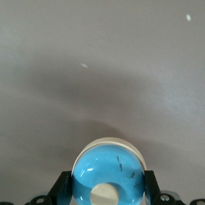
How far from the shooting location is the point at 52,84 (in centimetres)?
23.4

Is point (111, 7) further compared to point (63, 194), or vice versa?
point (111, 7)

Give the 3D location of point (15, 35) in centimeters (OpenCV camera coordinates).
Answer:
(-10.0, -7.8, 23.7)

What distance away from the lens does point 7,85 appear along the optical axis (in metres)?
0.242

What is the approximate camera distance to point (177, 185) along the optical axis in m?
0.220

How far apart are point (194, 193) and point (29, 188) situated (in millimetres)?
203

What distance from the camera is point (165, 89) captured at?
217mm

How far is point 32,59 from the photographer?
0.236m

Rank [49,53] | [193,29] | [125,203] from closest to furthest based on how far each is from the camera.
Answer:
[125,203] → [193,29] → [49,53]

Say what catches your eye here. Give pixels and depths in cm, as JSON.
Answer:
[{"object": "blue bell", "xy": [107, 184], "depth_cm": 13.0}]

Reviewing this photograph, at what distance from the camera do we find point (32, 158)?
9.58 inches

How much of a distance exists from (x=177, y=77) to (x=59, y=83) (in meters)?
0.136

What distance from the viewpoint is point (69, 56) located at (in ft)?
0.753

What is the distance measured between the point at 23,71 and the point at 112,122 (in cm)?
12.1

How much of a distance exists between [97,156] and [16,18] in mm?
191

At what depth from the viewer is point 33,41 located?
0.769ft

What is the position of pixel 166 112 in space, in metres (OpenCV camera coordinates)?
(0.073, 0.011, 0.218)

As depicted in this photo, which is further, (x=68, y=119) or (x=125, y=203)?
(x=68, y=119)
